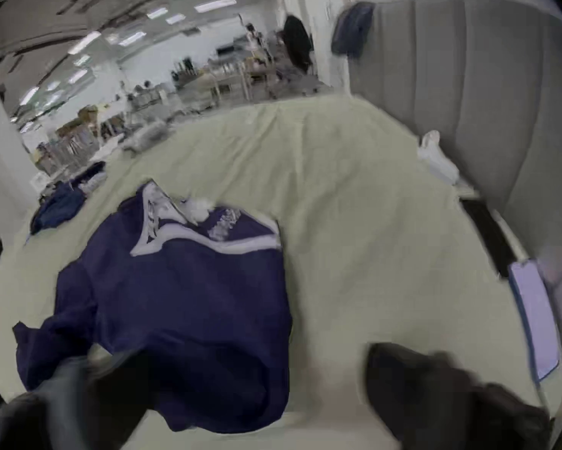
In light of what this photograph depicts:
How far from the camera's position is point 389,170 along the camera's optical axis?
1.168ft

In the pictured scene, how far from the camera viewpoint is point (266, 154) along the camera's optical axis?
44.7 cm

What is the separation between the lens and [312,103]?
0.71m

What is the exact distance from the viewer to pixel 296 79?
2.69 metres

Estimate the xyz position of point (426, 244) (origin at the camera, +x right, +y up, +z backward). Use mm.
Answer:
(186, -20, -238)

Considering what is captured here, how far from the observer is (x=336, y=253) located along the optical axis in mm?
247

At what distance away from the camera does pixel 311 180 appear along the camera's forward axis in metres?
0.36

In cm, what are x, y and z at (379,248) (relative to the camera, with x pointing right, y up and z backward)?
(11.8, -2.6, -24.4)

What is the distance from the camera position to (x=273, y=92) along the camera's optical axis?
2.92 metres

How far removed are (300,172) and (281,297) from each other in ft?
0.83

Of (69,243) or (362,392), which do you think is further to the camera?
(69,243)

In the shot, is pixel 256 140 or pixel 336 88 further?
pixel 336 88

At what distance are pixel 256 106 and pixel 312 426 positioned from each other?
93.6 centimetres

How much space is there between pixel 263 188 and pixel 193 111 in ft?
11.93

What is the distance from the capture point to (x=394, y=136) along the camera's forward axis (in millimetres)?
453

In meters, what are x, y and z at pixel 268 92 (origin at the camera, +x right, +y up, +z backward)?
(-0.145, 2.073, -2.997)

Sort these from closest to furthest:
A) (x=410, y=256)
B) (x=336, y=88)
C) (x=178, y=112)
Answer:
(x=410, y=256) → (x=336, y=88) → (x=178, y=112)

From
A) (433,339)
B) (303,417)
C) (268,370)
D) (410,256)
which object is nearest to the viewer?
(268,370)

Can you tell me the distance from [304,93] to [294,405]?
10.532 feet

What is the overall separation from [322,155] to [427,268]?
28.4cm

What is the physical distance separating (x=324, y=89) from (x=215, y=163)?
10.234ft

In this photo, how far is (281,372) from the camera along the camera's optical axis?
0.10 metres

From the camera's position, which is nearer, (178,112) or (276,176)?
(276,176)
